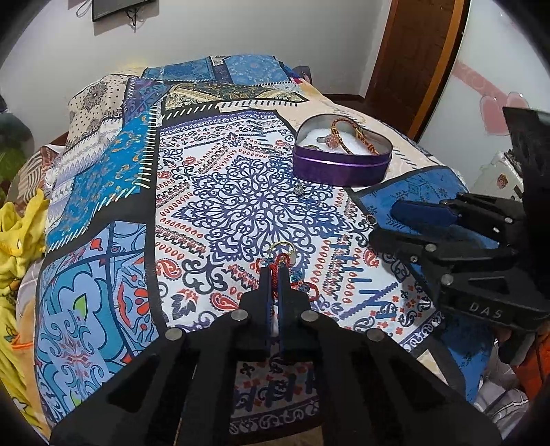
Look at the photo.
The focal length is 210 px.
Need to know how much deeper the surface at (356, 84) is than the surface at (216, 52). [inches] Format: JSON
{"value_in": 29.0}
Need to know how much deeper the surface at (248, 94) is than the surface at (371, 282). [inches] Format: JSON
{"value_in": 6.6}
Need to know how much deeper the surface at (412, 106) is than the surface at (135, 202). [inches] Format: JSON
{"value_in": 47.7}
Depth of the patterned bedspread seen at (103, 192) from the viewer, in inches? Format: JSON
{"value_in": 5.6}
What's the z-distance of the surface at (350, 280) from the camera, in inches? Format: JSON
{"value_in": 5.1}
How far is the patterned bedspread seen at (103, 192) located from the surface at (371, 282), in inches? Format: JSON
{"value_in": 9.0}
